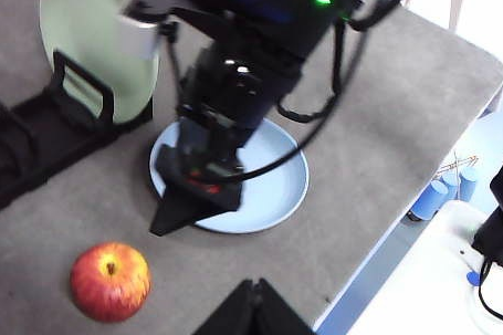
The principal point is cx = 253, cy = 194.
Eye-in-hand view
Express the location of the apple relative to the camera as a 3D vector in millimeters, with the axes being x forward, y right, z up.
498, -141, -84
